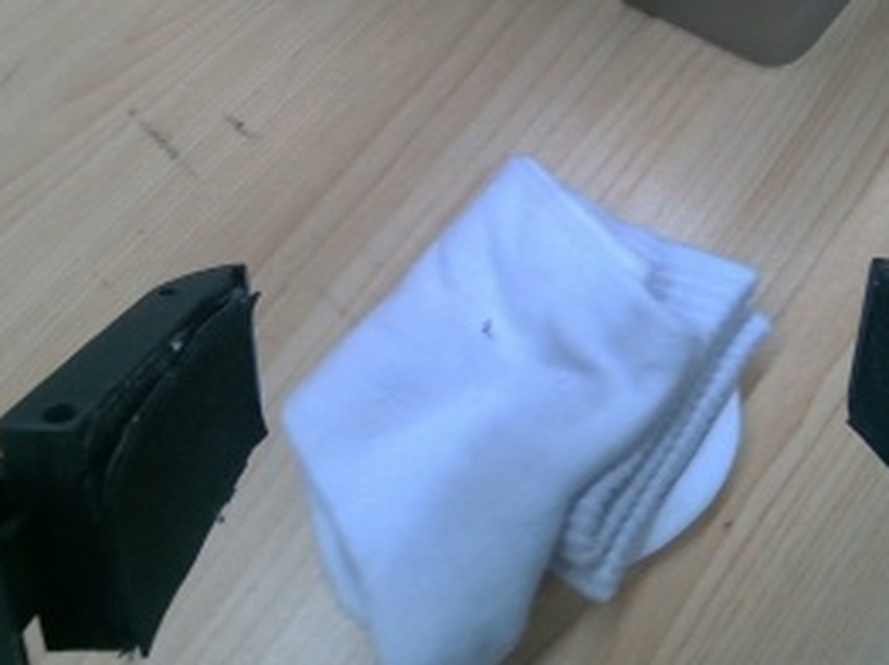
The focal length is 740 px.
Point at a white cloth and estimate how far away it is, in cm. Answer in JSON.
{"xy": [500, 419], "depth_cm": 14.9}
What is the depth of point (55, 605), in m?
0.07
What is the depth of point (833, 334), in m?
0.18
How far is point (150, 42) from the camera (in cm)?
25.4
